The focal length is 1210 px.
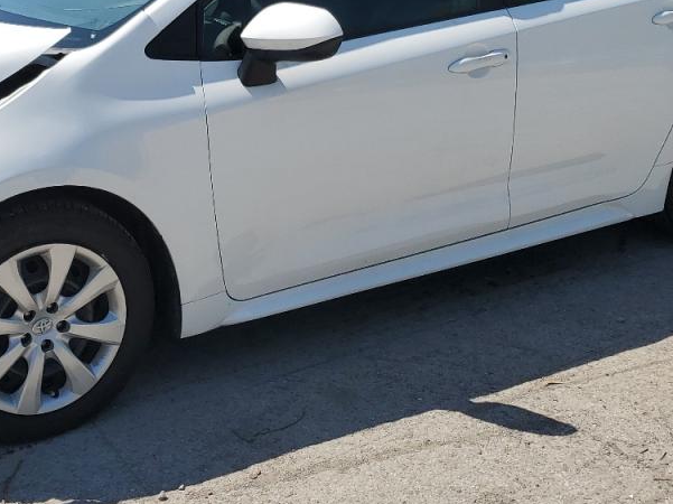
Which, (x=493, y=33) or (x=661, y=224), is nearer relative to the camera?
(x=493, y=33)

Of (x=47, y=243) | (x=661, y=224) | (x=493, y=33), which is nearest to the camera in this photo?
(x=47, y=243)

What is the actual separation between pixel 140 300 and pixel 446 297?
157 cm

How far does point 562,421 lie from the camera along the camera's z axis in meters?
3.82

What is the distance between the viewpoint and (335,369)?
414 centimetres

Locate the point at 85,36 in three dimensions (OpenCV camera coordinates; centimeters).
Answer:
(-77, -66, 362)

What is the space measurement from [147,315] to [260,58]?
0.85m

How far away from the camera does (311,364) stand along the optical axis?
4.18m

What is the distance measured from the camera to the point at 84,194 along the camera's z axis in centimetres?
347

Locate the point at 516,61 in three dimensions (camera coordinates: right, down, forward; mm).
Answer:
(636, -677, 4309)

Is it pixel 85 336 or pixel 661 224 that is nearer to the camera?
pixel 85 336

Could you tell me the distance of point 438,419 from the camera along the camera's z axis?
150 inches

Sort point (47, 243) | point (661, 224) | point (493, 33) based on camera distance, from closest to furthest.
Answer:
point (47, 243) → point (493, 33) → point (661, 224)

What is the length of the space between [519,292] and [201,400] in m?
1.54

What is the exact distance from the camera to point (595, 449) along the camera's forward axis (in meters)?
3.65

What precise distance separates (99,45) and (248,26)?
45cm

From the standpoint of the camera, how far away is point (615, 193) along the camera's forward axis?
4844 mm

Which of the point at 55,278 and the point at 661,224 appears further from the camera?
the point at 661,224

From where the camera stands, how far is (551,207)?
15.2 feet

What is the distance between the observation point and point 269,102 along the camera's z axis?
3.73 metres

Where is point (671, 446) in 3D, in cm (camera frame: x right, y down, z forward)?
(97, 56, 368)

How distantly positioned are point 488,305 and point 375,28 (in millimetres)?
1250

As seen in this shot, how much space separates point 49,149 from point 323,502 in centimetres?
122
